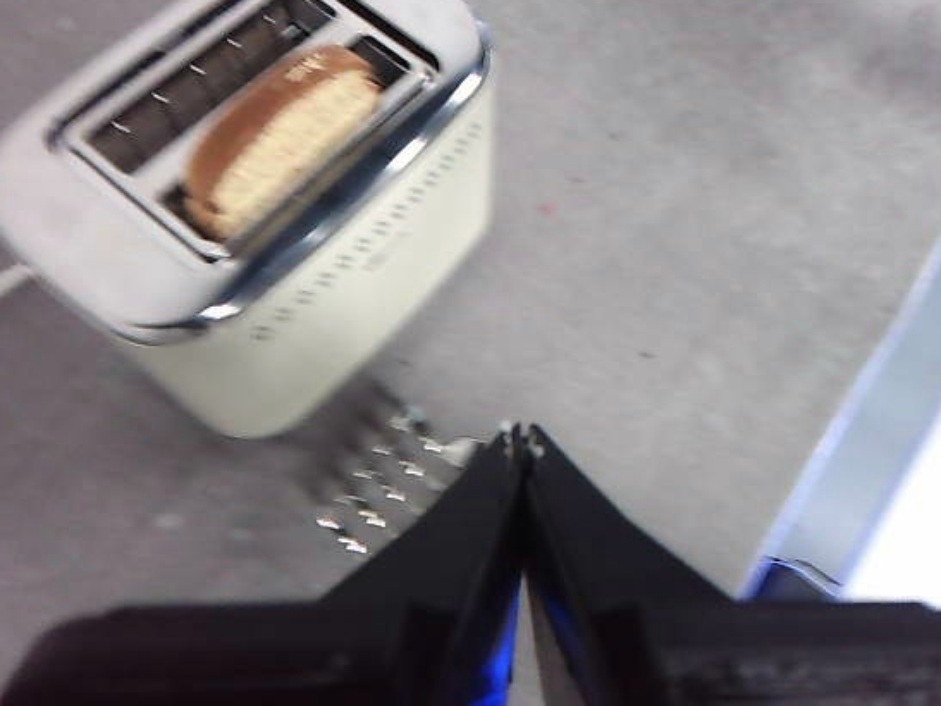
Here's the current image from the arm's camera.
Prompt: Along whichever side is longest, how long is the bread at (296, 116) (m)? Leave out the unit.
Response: 0.108

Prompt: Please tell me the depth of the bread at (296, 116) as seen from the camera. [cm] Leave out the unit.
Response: 34.3

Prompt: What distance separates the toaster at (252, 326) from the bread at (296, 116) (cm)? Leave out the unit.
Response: 10.1

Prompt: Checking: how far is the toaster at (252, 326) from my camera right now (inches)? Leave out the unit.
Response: 14.6

